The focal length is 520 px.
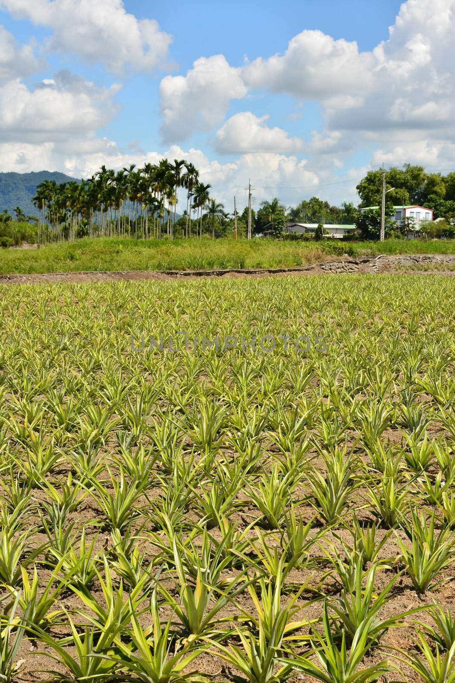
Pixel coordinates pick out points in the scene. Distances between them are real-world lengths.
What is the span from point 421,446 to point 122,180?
5784 centimetres

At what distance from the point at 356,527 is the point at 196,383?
295 cm

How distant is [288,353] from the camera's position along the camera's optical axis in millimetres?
6906

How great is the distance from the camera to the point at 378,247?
3684 centimetres

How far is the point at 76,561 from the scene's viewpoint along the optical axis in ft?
7.67

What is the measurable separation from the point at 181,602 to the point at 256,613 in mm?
329

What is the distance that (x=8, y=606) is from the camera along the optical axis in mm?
2252

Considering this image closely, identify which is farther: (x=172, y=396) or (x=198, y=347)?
(x=198, y=347)

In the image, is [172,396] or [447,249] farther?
[447,249]

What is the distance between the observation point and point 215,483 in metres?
2.98

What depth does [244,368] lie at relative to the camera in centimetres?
557

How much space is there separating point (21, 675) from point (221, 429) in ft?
8.08

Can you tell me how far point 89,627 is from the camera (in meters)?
2.12

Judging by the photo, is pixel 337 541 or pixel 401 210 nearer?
pixel 337 541

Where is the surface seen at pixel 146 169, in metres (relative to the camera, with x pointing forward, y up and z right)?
(51.72, 17.08, -8.04)

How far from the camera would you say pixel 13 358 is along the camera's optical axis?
20.7 ft

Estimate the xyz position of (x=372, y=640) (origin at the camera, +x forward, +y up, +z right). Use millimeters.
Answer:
(2043, -1170, 567)

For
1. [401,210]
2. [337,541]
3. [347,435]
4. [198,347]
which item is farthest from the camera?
[401,210]

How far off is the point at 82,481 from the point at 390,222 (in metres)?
51.8

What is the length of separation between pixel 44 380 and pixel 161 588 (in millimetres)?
3573

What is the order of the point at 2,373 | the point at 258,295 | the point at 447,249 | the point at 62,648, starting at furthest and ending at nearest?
1. the point at 447,249
2. the point at 258,295
3. the point at 2,373
4. the point at 62,648

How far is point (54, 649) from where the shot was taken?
6.44 ft

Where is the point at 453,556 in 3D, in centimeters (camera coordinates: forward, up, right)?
(271, -112, 118)
